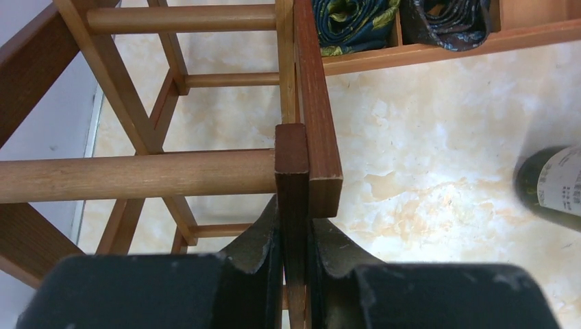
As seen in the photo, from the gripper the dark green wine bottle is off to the right.
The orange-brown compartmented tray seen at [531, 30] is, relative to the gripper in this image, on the right.
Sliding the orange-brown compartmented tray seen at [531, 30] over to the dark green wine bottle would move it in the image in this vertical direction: down.
